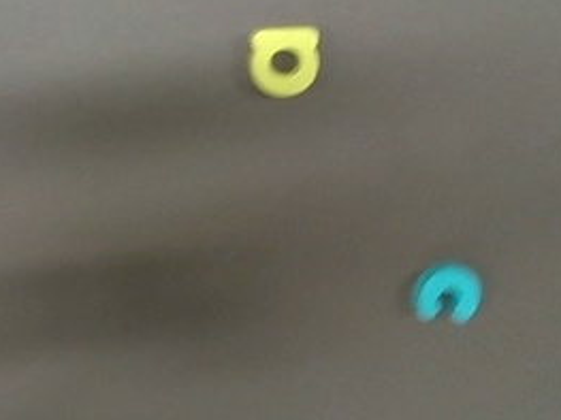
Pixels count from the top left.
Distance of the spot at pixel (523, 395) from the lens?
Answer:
From where the picture was taken, the spot at pixel (523, 395) is about 37.8cm away.
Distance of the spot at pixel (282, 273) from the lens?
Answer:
From where the picture was taken, the spot at pixel (282, 273) is about 33.9cm away.
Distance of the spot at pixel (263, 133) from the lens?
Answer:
From where the picture was taken, the spot at pixel (263, 133) is about 32.1cm away.
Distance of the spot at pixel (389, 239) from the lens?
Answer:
From where the picture was taken, the spot at pixel (389, 239) is about 34.5cm away.
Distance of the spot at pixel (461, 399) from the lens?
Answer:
From where the picture was taken, the spot at pixel (461, 399) is about 37.2cm away.
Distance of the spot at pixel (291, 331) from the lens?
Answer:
From where the picture was taken, the spot at pixel (291, 331) is about 34.7cm away.
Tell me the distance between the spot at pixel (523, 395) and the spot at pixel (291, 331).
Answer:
As the crow flies, the spot at pixel (523, 395) to the spot at pixel (291, 331) is 10.6cm.
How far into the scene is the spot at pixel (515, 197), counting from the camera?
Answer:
The camera's distance to the spot at pixel (515, 197) comes out to 35.1cm.
